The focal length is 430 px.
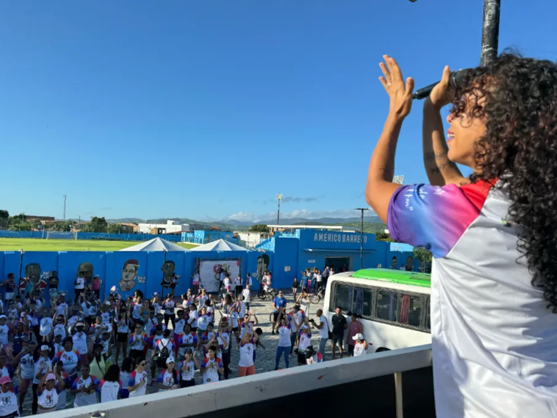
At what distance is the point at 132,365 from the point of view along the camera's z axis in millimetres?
7869

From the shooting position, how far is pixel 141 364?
24.8ft

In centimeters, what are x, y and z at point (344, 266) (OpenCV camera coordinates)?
(461, 399, 2965)

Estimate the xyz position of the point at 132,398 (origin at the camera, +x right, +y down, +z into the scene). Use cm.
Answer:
(-41, 53, 121)

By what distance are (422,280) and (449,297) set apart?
10710mm

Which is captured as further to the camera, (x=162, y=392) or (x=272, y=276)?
(x=272, y=276)

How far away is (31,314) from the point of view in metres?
12.3

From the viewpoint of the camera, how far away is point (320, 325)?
1164cm

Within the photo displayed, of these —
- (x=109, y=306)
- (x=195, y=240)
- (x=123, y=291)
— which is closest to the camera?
(x=109, y=306)

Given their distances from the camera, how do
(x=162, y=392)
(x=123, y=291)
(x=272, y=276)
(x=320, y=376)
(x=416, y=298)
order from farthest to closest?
(x=272, y=276), (x=123, y=291), (x=416, y=298), (x=320, y=376), (x=162, y=392)

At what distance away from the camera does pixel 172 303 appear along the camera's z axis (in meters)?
14.4

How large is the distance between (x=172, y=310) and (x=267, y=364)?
4171mm

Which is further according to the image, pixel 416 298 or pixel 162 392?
pixel 416 298

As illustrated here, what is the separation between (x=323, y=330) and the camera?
11.7 metres

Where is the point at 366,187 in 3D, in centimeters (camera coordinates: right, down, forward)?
(24, -6, 117)

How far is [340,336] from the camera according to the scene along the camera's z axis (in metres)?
12.0

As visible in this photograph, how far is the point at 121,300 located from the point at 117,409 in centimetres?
1437

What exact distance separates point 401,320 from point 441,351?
10401 mm

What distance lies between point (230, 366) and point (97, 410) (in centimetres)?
1103

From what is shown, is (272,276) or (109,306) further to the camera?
(272,276)

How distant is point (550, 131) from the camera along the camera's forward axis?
3.21 feet

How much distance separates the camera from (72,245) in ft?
168

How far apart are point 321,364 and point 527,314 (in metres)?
0.76
